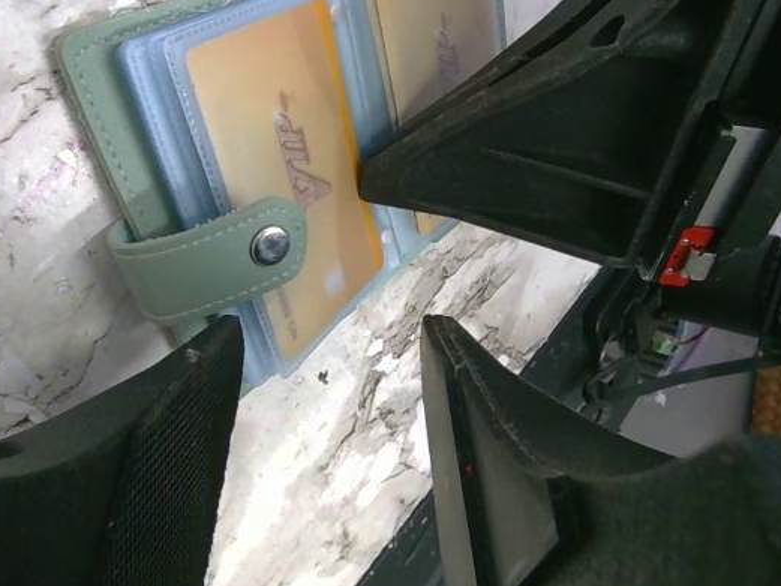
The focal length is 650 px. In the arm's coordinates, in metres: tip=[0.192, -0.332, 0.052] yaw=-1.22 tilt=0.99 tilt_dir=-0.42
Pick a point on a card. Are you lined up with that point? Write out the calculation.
Card: at (266, 74)
Going straight down, the gripper lands at: (254, 302)
Error right in the picture ≈ 0.008 m
Error up in the picture ≈ 0.058 m
Picture right, in the arm's axes = (cos(yaw), sin(yaw)) = (cos(-1.22), sin(-1.22)) = (0.344, -0.939)
Picture up, in the arm's axes = (-sin(yaw), cos(yaw)) = (0.939, 0.344)
Move = error right × picture right + error up × picture up = 0.008 × (0.344, -0.939) + 0.058 × (0.939, 0.344) = (0.057, 0.012) m
Target = tip + move = (0.192, -0.332) + (0.057, 0.012) = (0.249, -0.320) m
Distance to move = √(0.057² + 0.012²) = 0.058 m
Lined up (within 0.02 m)? 0.058 ≥ 0.02, so no
